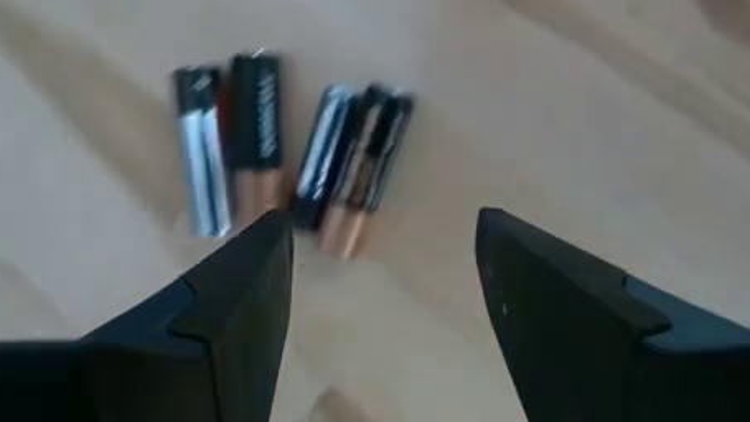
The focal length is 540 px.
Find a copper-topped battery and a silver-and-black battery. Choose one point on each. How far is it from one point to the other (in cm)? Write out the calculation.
Copper-topped battery: pixel (384, 111), depth ≈ 15.0 cm
Silver-and-black battery: pixel (196, 79), depth ≈ 15.4 cm
Offset across the image ≈ 5.5 cm
Depth offset = 15.4 - 15.0 = 0.4 cm
Distance = sqrt(offset across the image^2 + depth offset^2) = sqrt(5.5^2 + 0.4^2) = 5.5 cm
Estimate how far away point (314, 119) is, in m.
0.16
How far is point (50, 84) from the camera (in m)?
0.17
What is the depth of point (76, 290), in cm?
17.9
